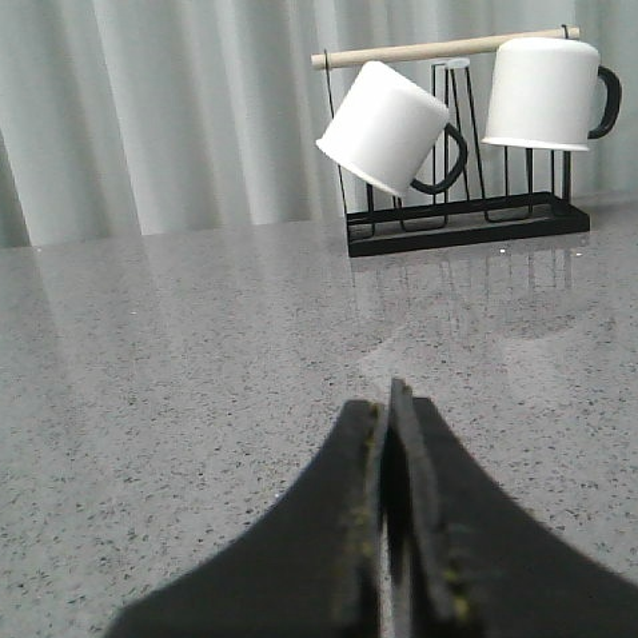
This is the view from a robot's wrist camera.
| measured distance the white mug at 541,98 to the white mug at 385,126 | 131 mm |
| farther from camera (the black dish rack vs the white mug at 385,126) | the black dish rack |
